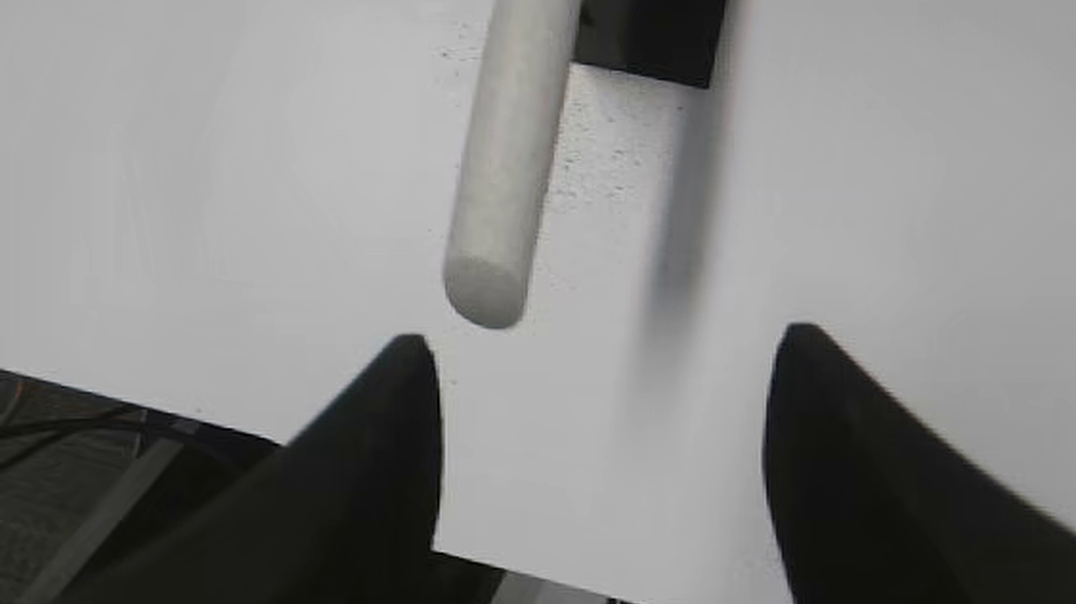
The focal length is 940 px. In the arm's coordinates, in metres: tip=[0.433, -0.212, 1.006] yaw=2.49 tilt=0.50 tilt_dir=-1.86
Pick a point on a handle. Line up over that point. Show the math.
Handle: pixel (532, 29)
Going straight down, the gripper lands at: (709, 301)
Gap right in the image ~ -0.028 m
Gap up in the image ~ 0.066 m
Image right, in the arm's axes = (cos(yaw), sin(yaw)) = (cos(2.49), sin(2.49)) = (-0.795, 0.606)
Image up, in the arm's axes = (-sin(yaw), cos(yaw)) = (-0.606, -0.795)
Move = gap right * image right + gap up * image up = -0.028 * (-0.795, 0.606) + 0.066 * (-0.606, -0.795) = (-0.018, -0.069) m
New position = tip + move = (0.433, -0.212) + (-0.018, -0.069) = (0.415, -0.281) m
Length of the move = sqrt((-0.018)**2 + (-0.069)**2) = 0.071 m
Lined up already (within 0.02 m)? 0.071 >= 0.02, so no
